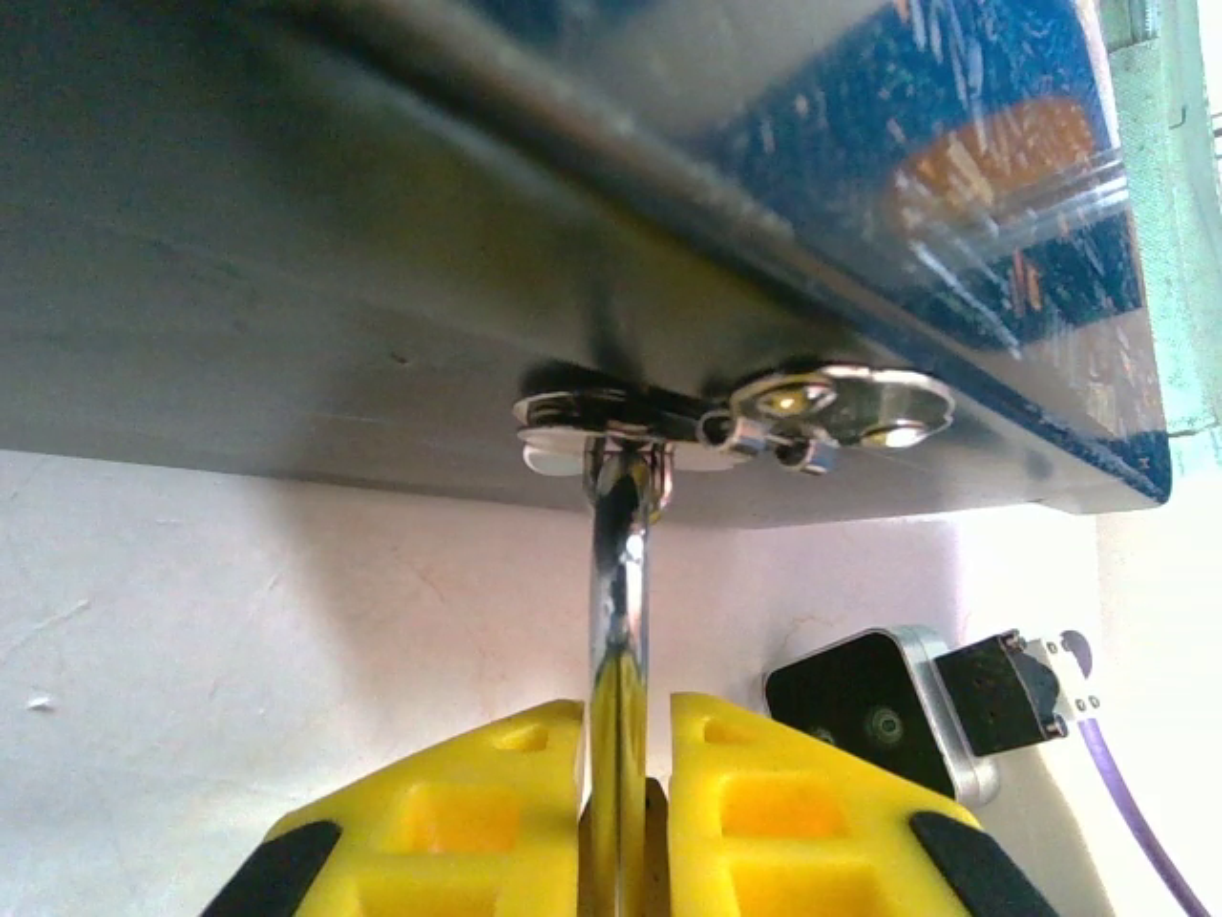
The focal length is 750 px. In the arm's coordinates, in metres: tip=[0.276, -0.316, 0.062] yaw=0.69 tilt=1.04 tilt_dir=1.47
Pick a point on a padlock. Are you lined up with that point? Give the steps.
Padlock: pixel (615, 633)
Going straight down, the gripper lands at: (422, 703)
Error right in the picture ~ -0.018 m (measured in the arm's xy plane; from this camera angle, the point appears right of the landing spot)
Error up in the picture ~ 0.014 m
Picture right, in the arm's axes = (cos(yaw), sin(yaw)) = (cos(0.69), sin(0.69)) = (0.771, 0.637)
Picture up, in the arm's axes = (-sin(yaw), cos(yaw)) = (-0.637, 0.771)
Move = error right * picture right + error up * picture up = -0.018 * (0.771, 0.637) + 0.014 * (-0.637, 0.771) = (-0.023, -0.001) m
New position = tip + move = (0.276, -0.316) + (-0.023, -0.001) = (0.253, -0.317) m
Length of the move = sqrt((-0.023)**2 + (-0.001)**2) = 0.023 m
Lined up (within 0.02 m)? 0.023 >= 0.02, so no
